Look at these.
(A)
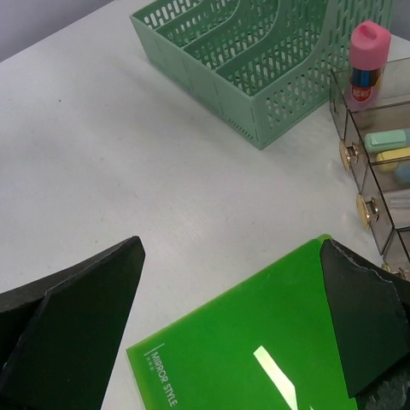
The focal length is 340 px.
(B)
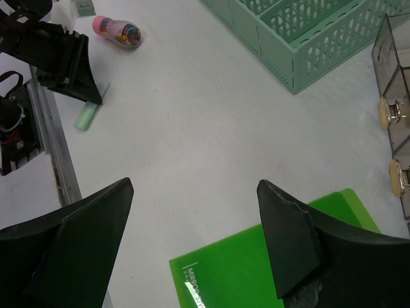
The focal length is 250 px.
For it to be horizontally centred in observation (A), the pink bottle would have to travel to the left.
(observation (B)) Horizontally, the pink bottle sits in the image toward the left.
